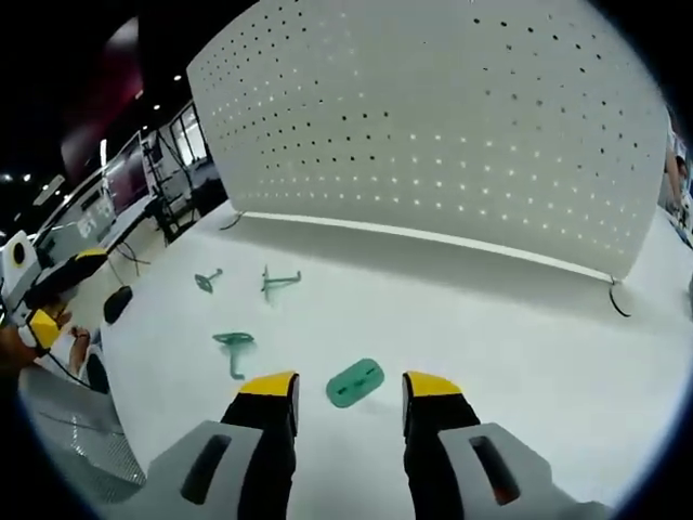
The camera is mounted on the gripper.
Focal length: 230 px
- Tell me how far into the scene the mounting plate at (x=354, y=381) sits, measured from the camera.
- About 152 millimeters from the camera.
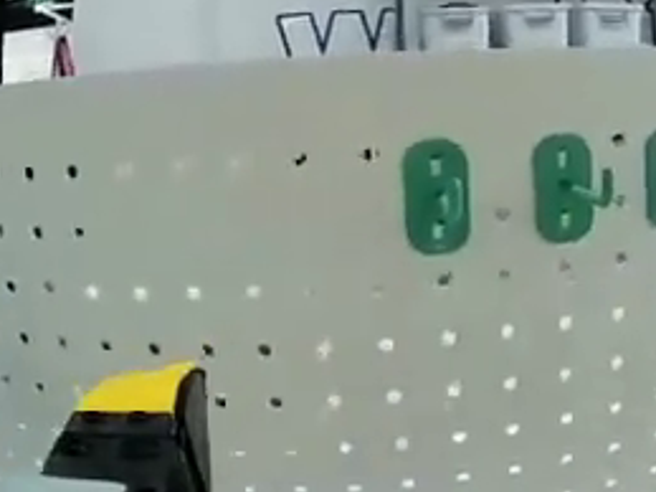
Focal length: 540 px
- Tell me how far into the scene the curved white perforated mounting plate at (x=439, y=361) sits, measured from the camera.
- About 221 millimeters from the camera.
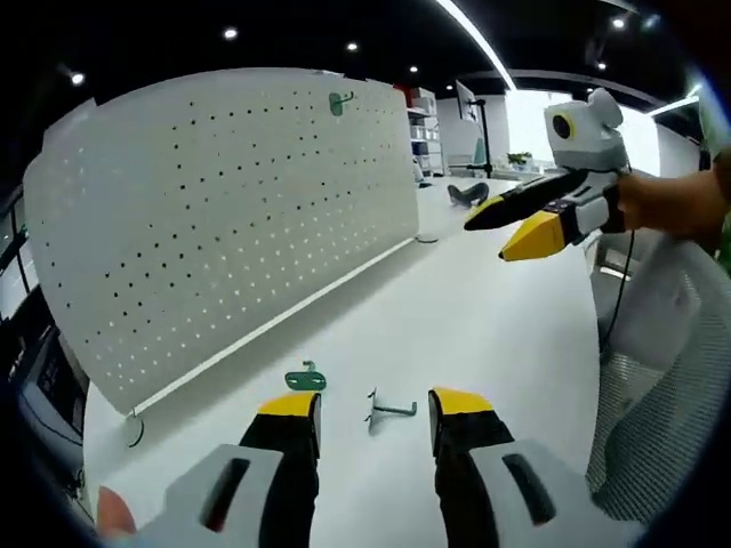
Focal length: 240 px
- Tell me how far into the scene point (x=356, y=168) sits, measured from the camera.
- About 393 millimeters from the camera.
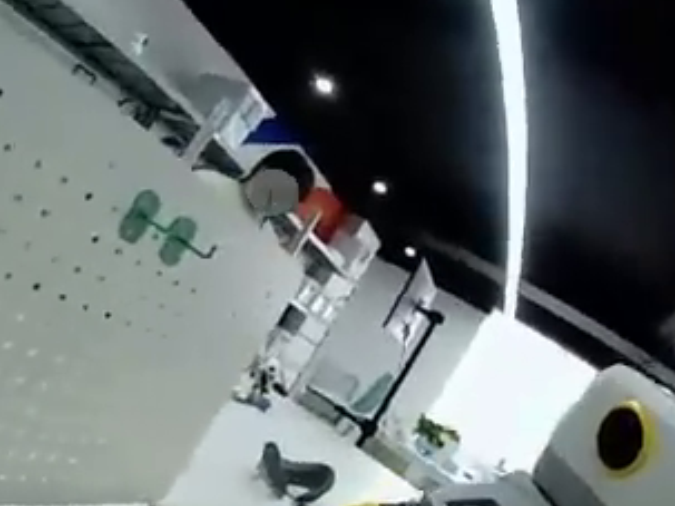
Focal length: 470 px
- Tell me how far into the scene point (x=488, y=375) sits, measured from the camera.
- About 5430 millimeters from the camera.
